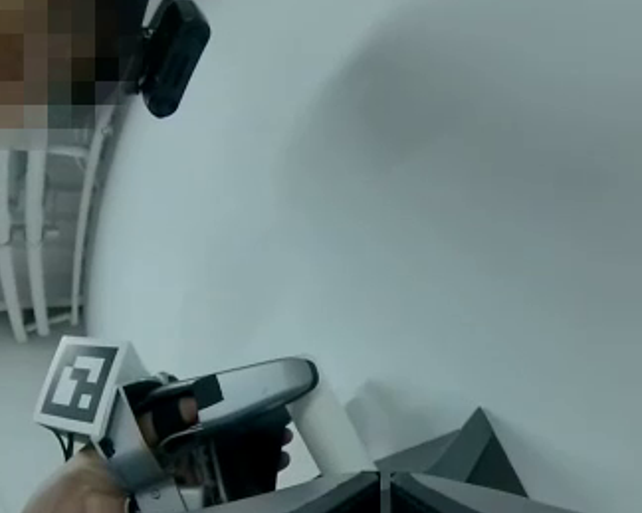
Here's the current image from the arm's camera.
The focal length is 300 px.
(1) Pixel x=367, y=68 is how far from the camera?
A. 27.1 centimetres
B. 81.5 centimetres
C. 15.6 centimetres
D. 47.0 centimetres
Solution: A. 27.1 centimetres
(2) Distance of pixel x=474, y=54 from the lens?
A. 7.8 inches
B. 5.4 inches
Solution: A. 7.8 inches
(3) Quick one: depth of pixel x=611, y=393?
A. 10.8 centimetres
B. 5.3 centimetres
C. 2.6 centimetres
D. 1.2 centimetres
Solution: A. 10.8 centimetres
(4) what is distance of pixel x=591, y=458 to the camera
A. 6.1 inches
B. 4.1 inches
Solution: B. 4.1 inches
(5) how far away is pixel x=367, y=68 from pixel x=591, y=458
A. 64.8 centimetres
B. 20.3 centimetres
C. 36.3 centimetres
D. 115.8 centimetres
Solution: C. 36.3 centimetres
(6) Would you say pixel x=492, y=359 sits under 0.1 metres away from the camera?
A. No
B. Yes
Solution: A. No
